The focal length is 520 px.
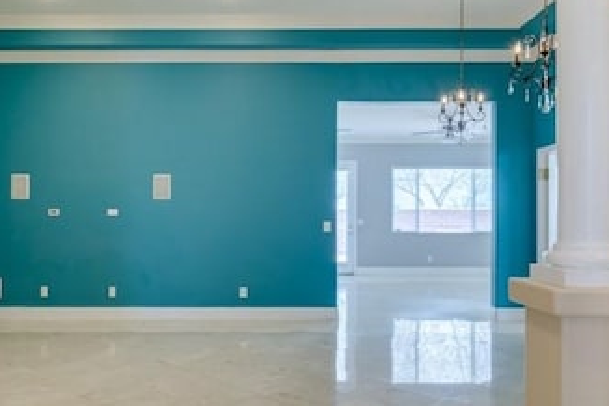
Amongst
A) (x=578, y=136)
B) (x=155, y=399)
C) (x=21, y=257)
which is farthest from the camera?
(x=21, y=257)

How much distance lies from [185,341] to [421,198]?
738cm

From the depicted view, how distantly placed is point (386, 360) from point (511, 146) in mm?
3118

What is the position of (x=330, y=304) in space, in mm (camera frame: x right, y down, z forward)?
(271, 1177, 5998)

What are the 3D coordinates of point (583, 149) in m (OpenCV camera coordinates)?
(1.09, -0.21, 2.15)

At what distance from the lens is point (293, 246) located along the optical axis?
599cm

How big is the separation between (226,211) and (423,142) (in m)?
6.41

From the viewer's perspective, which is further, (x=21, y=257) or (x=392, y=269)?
(x=392, y=269)

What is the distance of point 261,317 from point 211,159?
1.92 meters

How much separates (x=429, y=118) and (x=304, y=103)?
3621 millimetres

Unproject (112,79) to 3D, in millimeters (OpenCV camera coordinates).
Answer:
(-2229, -1422, 5790)

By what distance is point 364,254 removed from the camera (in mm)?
11157

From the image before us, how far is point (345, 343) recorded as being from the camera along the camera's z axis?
5150 mm

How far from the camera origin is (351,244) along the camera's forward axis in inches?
437

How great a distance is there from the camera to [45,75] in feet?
18.8

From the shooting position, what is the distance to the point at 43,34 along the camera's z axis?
543cm

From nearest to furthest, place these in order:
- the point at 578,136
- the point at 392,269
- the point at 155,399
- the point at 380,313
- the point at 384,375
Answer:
the point at 578,136 < the point at 155,399 < the point at 384,375 < the point at 380,313 < the point at 392,269

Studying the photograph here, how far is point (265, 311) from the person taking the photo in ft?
19.4

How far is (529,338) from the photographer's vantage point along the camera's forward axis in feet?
7.72

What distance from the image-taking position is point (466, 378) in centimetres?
407

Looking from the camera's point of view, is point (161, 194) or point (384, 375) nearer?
point (384, 375)

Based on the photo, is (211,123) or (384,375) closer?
(384,375)

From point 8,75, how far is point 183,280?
10.2ft
